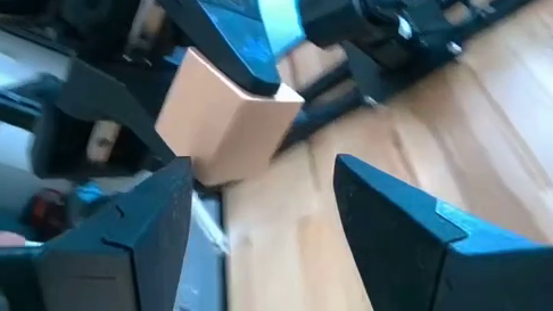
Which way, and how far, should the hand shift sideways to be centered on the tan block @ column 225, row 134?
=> left by 0.012 metres
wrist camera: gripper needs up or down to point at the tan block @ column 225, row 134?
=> up
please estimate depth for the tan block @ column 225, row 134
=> 0.104 metres
